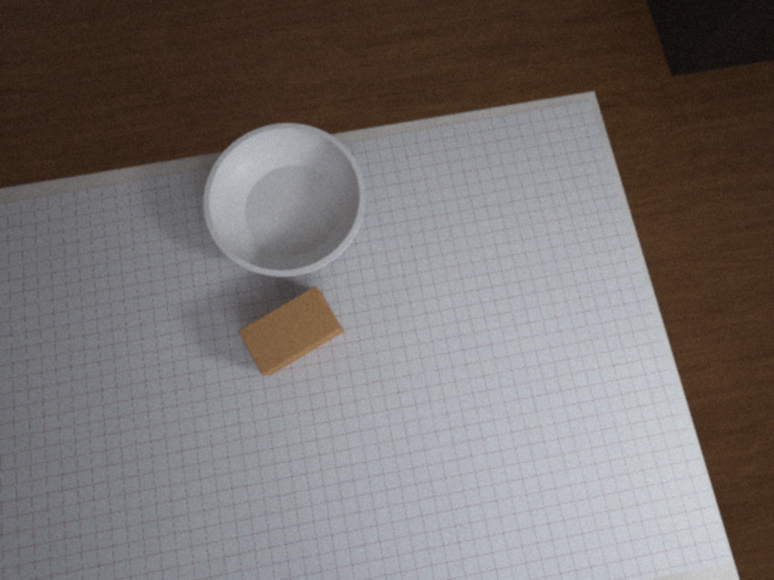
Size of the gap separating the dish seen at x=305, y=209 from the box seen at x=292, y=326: 13 millimetres
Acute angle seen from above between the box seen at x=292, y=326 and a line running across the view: 31 deg
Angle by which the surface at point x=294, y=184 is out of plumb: 90 deg
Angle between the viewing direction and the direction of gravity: 10 deg
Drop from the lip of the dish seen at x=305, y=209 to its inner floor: 30 millimetres
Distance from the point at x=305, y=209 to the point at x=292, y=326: 117 millimetres
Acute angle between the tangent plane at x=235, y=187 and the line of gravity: 45 deg
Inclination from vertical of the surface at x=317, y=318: 90 deg
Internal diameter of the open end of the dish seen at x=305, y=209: 132 millimetres
